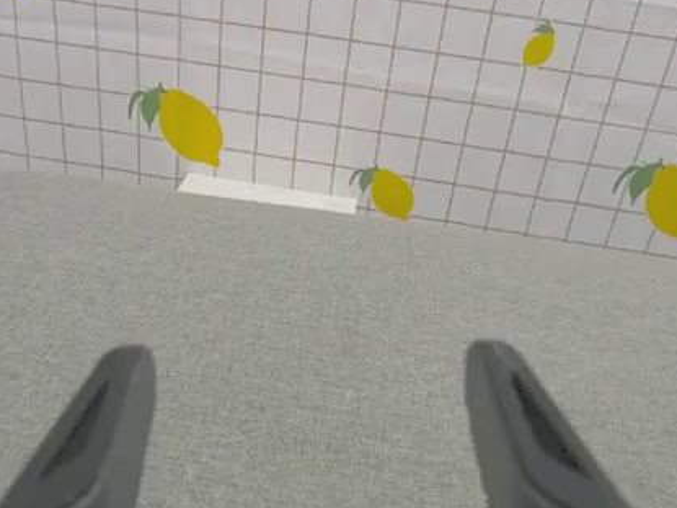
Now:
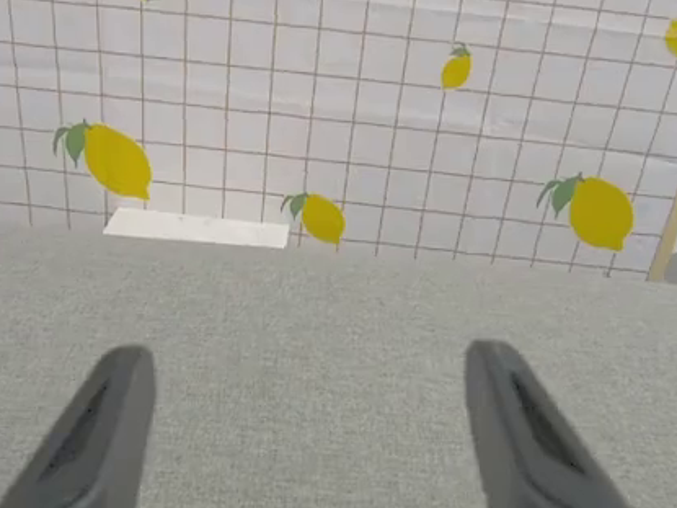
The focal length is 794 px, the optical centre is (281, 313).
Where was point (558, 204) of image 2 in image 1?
[636, 191]
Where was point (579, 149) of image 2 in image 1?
[662, 134]
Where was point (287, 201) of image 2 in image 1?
[357, 175]
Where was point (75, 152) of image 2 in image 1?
[150, 116]
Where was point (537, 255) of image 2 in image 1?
[609, 242]
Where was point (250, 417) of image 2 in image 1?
[331, 373]
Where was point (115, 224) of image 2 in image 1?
[187, 186]
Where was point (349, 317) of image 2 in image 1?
[431, 284]
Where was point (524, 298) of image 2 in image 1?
[609, 276]
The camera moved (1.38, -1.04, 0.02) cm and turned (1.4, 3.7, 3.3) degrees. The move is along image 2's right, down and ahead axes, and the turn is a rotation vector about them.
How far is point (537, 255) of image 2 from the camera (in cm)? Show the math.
Same point in image 1: (609, 242)
Lens distortion: small
Without the rotation = (609, 242) rotated by (-1.4, -3.7, -3.3) degrees = (546, 246)
Parallax in x = 546 - 537 = 9 px, too small to triangulate
Estimated depth ≈ 96.9 cm
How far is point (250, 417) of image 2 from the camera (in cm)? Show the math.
Same point in image 1: (331, 373)
Lens distortion: small
Without the rotation = (331, 373) rotated by (-1.4, -3.7, -3.3) degrees = (284, 391)
Parallax in x = 284 - 250 = 34 px
Pixels from centre = 284 - 281 = 3 px
Depth = (focal length · move right - pixels from centre · move ahead) / parallax = (794 · 1.38 - 3 · 0.02) / 34 = (1095.72 - 0.06) / 34 = 1095.66 / 34 = 32.2 cm
